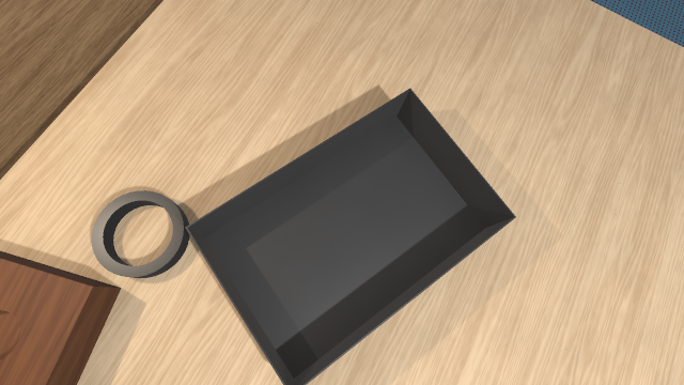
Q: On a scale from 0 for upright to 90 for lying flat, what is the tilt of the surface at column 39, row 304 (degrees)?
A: 90
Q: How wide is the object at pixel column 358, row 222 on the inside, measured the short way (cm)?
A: 19.4
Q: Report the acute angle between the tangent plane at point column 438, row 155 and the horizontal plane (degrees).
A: 90
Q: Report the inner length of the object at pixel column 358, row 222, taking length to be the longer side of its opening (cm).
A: 30.2
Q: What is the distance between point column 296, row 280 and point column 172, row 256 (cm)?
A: 14.4
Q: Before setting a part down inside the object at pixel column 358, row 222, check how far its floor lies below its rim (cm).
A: 7.0
